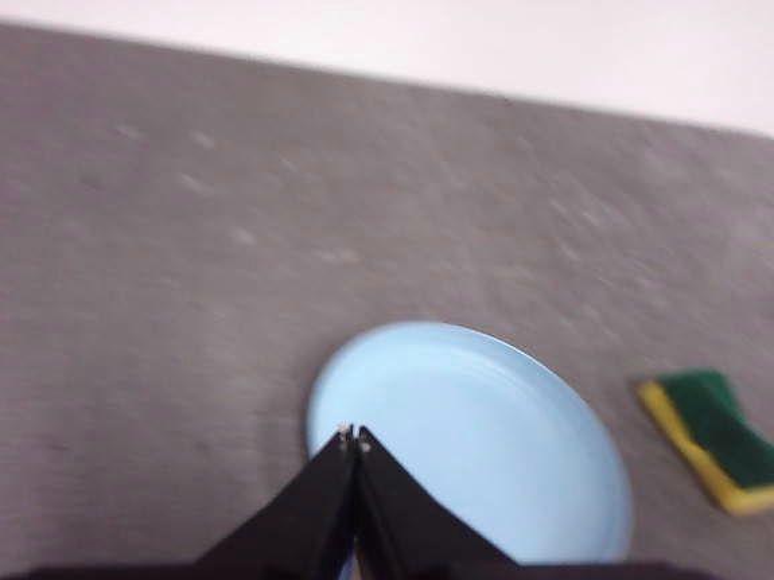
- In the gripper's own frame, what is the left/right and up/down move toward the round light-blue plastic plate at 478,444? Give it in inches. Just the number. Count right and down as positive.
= +3.2, +5.4
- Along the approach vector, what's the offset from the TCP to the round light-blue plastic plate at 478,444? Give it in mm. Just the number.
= 225
